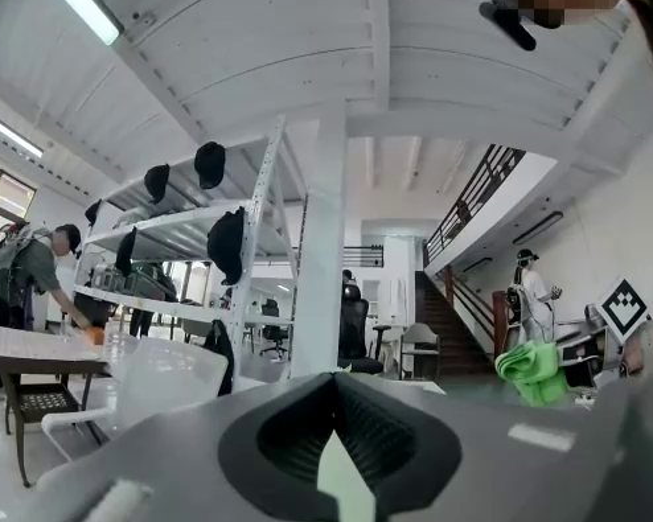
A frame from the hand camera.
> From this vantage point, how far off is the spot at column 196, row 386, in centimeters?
The camera is 47.9 centimeters from the spot at column 196, row 386.
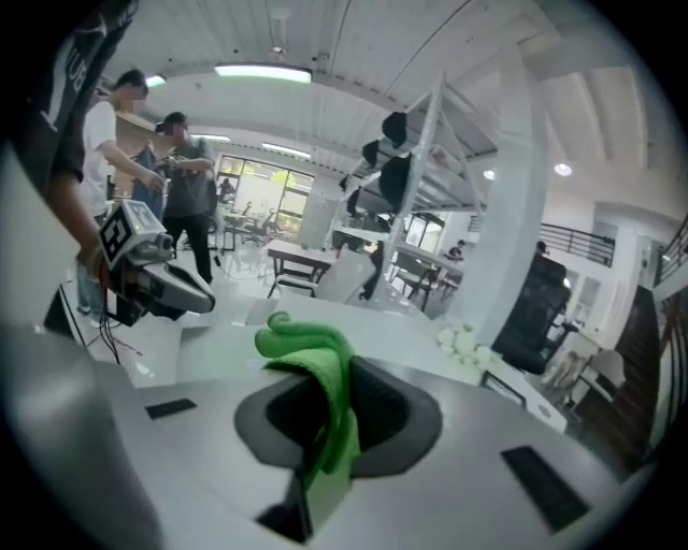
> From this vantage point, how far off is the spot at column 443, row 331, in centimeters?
The camera is 42.1 centimeters from the spot at column 443, row 331.
